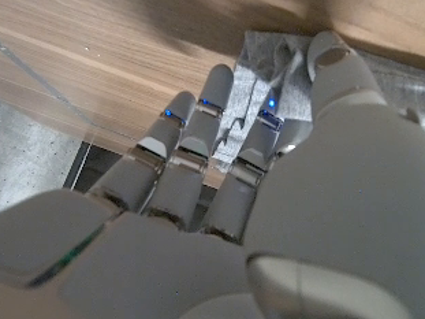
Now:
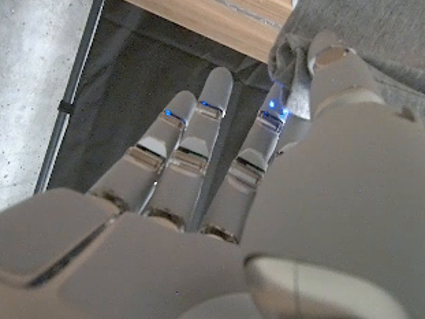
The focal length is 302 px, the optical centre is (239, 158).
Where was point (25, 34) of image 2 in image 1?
[4, 189]
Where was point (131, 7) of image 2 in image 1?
[114, 155]
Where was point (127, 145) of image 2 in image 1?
hidden
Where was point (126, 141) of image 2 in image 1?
hidden
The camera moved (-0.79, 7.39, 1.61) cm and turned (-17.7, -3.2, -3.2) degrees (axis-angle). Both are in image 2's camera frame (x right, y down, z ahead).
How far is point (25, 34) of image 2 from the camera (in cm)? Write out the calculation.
Match in image 1: (4, 189)
Lens distortion: small, but non-square pixels can throw off triangulation
Estimated depth ≈ 65.2 cm
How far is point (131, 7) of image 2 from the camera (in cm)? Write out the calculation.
Match in image 1: (114, 155)
Lens distortion: small, but non-square pixels can throw off triangulation
Estimated depth ≈ 71.4 cm
